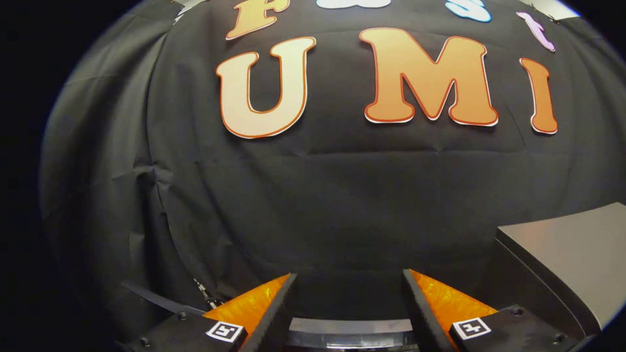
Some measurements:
- What's nearer the camera in this picture, the black cloth wall seen at 346,210 or the surface at 211,272? Answer in JSON.
- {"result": "black cloth wall seen at 346,210"}
- The surface at 168,170 is further than the surface at 495,91 by how much? In centimeters, please. Answer in JSON.
- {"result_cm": 23.3}
- How far are the black cloth wall seen at 346,210 and the surface at 495,91 from each other? In centimeters, please. Answer in JSON.
- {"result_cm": 54.7}
